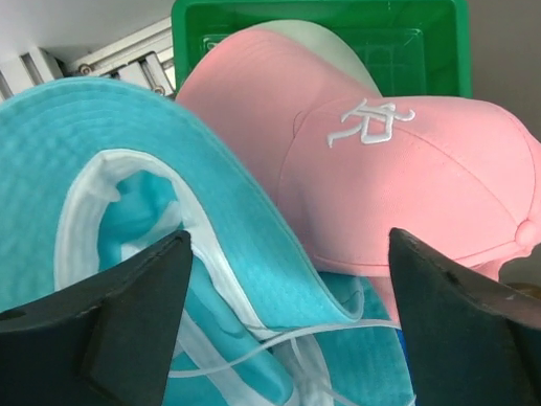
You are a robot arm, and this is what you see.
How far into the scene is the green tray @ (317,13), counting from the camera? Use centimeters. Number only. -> 34.8
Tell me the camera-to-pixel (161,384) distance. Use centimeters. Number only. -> 11.9
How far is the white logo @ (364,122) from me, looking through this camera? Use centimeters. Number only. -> 23.1
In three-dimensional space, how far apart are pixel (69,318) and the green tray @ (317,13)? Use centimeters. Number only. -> 34.1
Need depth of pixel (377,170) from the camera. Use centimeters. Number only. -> 21.9
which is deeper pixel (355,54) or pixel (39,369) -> pixel (355,54)
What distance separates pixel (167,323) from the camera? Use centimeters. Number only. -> 12.3
